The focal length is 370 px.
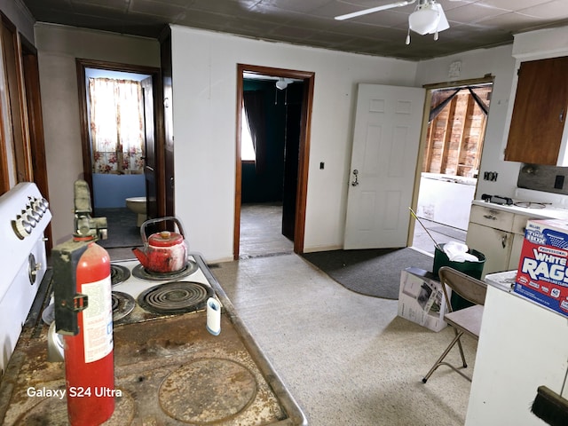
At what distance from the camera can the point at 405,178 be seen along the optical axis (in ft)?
15.6

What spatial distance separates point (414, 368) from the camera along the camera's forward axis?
2.36m

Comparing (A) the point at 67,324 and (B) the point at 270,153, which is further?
(B) the point at 270,153

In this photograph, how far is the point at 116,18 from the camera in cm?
336

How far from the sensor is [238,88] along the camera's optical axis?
12.6 feet

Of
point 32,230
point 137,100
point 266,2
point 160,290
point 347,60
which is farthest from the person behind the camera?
point 137,100

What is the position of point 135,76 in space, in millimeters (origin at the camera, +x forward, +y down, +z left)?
(5715, -2084, 2274)

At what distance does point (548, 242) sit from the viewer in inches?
49.2

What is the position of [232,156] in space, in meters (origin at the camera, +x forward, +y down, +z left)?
(3.93, -0.59, 0.55)

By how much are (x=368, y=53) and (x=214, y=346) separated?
13.5 ft

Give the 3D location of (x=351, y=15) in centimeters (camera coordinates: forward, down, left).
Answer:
(240, -127, -43)

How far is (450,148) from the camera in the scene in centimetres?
693

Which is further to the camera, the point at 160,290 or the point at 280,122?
the point at 280,122

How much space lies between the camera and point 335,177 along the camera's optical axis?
4520 millimetres

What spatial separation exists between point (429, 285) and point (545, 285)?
1525 millimetres

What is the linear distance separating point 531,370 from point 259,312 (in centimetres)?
198

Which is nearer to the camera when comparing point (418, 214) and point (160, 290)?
point (160, 290)

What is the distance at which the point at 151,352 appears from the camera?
3.36 ft

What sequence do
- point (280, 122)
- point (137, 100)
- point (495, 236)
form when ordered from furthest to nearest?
point (280, 122)
point (137, 100)
point (495, 236)

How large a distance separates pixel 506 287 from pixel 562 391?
37 cm

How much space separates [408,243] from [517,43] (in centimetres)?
256

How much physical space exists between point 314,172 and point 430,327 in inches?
86.0

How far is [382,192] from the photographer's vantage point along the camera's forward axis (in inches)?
183
